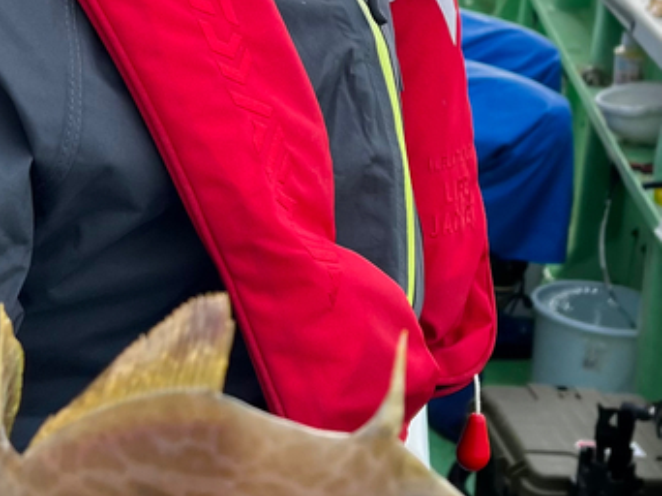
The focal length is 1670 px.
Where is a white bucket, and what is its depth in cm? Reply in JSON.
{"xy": [585, 336], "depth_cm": 357.3}
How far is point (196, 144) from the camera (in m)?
1.365
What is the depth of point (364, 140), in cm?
162.8
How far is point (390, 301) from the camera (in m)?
1.504
